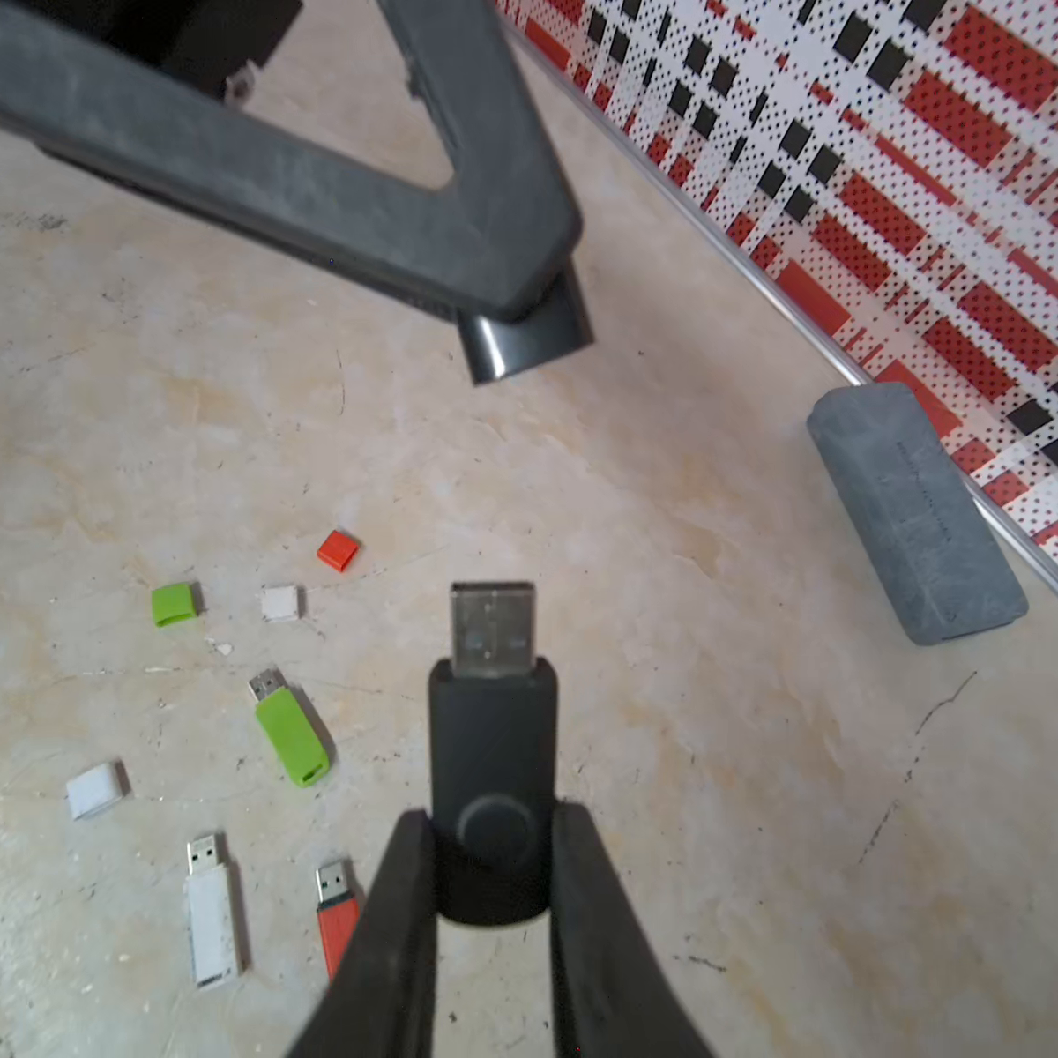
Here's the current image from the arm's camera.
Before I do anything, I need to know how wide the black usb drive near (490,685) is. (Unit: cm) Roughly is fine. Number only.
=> 2
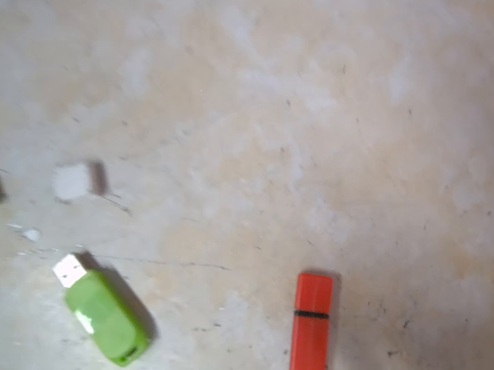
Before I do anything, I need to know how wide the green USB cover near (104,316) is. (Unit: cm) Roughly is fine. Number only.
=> 2
